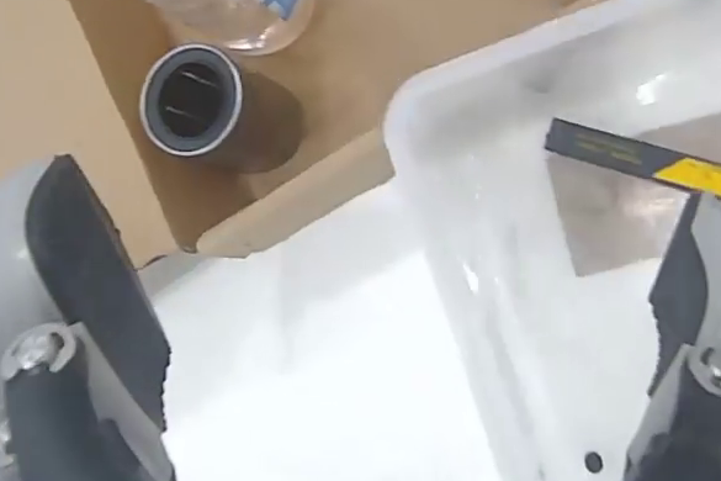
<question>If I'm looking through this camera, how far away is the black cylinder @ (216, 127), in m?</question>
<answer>The black cylinder @ (216, 127) is at a depth of 0.256 m.</answer>
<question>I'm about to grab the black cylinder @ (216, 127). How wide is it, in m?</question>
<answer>The black cylinder @ (216, 127) has a width of 0.044 m.</answer>
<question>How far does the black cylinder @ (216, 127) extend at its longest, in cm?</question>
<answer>The longest visible dimension of the black cylinder @ (216, 127) is 8.1 cm.</answer>
